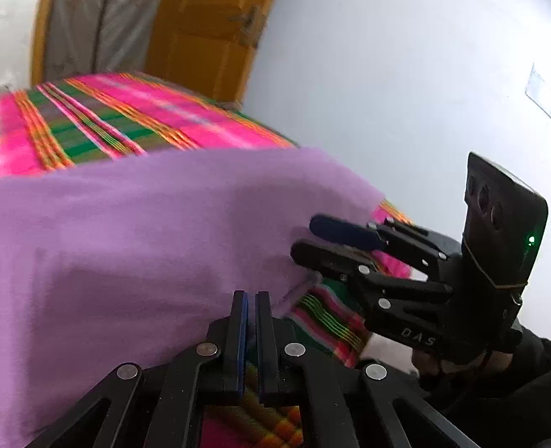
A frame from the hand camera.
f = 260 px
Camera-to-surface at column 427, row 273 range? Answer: About 16.2 centimeters.
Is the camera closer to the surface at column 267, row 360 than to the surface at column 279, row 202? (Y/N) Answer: Y.
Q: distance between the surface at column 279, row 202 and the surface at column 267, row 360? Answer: Best guess: 15.9 centimeters.
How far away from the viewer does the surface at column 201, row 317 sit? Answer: The depth is 12.2 centimeters.
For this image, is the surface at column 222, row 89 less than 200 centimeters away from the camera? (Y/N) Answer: Y.
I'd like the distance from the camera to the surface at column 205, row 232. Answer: I'd say 16.5 centimeters.
